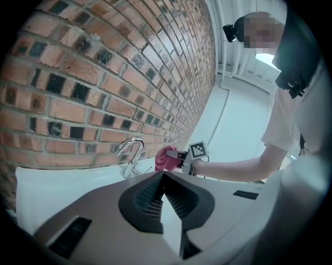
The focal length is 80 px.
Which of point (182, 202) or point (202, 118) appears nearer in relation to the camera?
point (182, 202)

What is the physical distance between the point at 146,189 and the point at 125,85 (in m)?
0.302

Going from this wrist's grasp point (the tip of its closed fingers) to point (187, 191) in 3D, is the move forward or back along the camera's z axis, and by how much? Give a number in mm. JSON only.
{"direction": "back", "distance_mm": 49}

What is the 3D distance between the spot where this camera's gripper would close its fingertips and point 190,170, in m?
0.241

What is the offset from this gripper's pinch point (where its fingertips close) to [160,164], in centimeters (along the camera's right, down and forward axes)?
(-2.7, 11.7, 26.9)

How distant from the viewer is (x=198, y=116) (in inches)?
54.45

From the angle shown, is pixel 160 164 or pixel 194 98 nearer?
pixel 160 164

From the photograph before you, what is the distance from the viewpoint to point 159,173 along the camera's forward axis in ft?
0.319

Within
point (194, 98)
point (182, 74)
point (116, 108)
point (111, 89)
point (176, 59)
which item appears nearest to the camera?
point (111, 89)

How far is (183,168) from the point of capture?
321 millimetres

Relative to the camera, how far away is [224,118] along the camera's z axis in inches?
51.22

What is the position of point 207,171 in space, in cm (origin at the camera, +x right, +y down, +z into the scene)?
(17.2, 16.3, 27.4)

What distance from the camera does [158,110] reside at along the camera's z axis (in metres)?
0.439

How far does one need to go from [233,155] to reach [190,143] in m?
0.864

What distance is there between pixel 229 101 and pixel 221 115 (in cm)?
36.1

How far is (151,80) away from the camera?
0.304 metres

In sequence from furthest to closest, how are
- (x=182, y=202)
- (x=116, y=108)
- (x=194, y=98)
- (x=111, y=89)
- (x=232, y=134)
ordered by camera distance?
(x=232, y=134) → (x=194, y=98) → (x=116, y=108) → (x=111, y=89) → (x=182, y=202)

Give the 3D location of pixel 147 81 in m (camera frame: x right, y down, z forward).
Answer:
(-0.072, -0.213, 0.291)

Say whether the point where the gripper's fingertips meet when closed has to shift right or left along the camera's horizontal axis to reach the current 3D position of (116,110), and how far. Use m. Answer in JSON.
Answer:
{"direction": "left", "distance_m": 0.184}

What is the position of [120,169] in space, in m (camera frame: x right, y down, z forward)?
(-0.244, 0.208, 0.368)

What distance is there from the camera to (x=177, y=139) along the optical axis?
984 millimetres

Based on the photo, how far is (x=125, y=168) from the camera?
39.5cm

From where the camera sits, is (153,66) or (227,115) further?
(227,115)

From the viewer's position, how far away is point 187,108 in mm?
760

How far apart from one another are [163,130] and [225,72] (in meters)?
1.925

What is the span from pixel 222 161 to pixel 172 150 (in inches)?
56.89

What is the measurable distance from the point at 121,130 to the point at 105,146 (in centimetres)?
9.8
